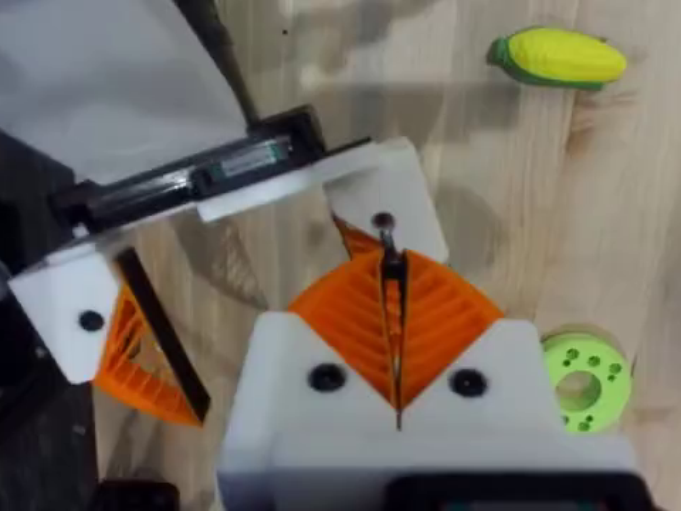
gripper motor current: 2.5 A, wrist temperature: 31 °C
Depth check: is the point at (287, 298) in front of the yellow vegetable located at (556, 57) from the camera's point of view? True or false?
False.
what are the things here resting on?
they're on a light wooden surface with visible grain.
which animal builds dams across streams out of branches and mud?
a beaver
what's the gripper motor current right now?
the gripper motor current is 2.5 A.
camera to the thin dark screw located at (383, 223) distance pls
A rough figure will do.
21 cm.
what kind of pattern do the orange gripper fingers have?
ridges with slots between them
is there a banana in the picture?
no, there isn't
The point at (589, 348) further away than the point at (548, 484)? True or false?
True.
